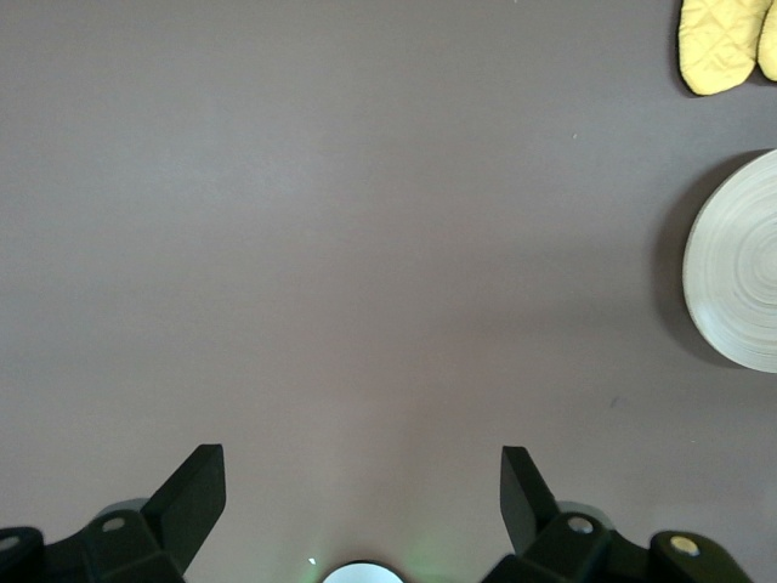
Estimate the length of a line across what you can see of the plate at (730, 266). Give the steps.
Physical span ≈ 23.9 cm
Edges: (730, 176), (730, 358)
Span in the image = 358 − 176 = 182 px
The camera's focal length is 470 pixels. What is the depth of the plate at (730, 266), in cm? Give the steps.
Distance = focal length × physical span ÷ span in the image = 470 × 23.9 ÷ 182 = 61.7 cm
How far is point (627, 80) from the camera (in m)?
0.595
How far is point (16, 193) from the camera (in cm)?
62.0
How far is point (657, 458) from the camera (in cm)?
69.7
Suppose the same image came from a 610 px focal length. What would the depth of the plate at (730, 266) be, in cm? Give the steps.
Distance = focal length × physical span ÷ span in the image = 610 × 23.9 ÷ 182 = 80.1 cm
